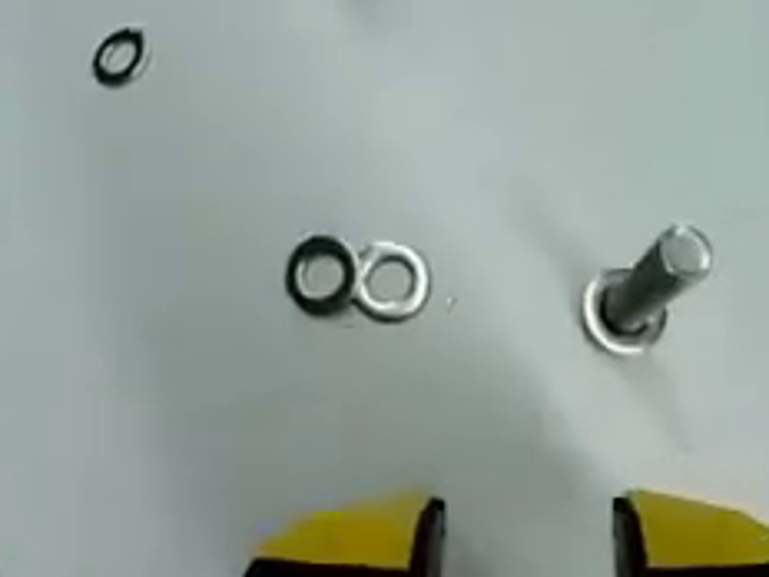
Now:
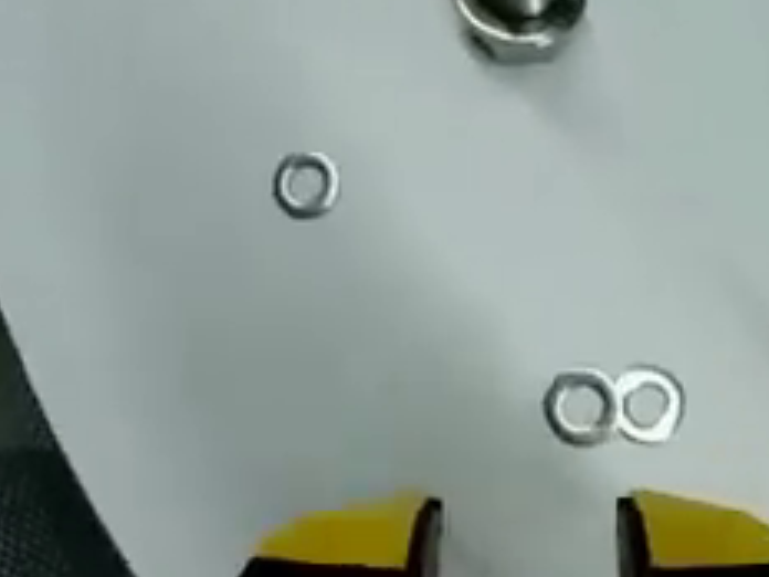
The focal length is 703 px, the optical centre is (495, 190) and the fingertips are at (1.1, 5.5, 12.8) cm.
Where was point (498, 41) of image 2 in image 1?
out of view
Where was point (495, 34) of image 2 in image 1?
out of view
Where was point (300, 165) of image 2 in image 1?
[120, 40]
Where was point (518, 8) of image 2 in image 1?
out of view
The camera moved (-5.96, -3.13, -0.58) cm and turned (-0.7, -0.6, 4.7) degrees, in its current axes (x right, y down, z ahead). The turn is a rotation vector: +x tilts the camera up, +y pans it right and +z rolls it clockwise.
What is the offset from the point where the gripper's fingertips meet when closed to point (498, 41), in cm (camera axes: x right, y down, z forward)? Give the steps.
Match in image 1: out of view, so can't triangulate
Estimated depth ≈ 19.3 cm
Right of the camera = (x - centre x) × depth / focal length = (498 - 495) × 19.3 / 703 = 0.1 cm
Down from the camera = (y - centre y) × depth / focal length = (41 - 190) × 19.3 / 703 = -4.1 cm
From the fingertips = (right, down, depth) - fingertips = (0.1, -4.1, 19.3) - (1.1, 5.5, 12.8) = (-1.0, -9.6, 6.5) cm
If I closed now, would that point be between the fingertips? no
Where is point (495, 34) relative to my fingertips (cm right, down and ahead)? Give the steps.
Match in image 1: out of view, so can't triangulate
Estimated depth ≈ 19.1 cm
Right of the camera = (x - centre x) × depth / focal length = (495 - 495) × 19.1 / 703 = 0.0 cm
Down from the camera = (y - centre y) × depth / focal length = (34 - 190) × 19.1 / 703 = -4.2 cm
From the fingertips = (right, down, depth) - fingertips = (0.0, -4.2, 19.1) - (1.1, 5.5, 12.8) = (-1.1, -9.7, 6.3) cm
If I closed now, would that point be between the fingertips? no
